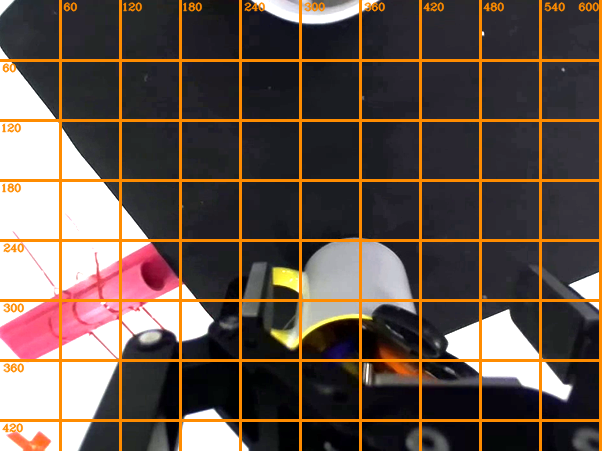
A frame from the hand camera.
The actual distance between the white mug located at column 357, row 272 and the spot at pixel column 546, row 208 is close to 6 inches.
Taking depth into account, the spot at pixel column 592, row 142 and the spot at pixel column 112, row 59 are 13 inches apart.
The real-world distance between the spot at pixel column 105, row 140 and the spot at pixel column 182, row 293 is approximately 5 inches.
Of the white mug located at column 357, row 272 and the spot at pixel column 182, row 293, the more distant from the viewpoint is the spot at pixel column 182, row 293.
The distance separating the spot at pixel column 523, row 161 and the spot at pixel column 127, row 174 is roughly 11 inches.
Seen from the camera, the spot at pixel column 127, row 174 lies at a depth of 13 inches.
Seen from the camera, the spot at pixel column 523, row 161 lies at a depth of 12 inches.
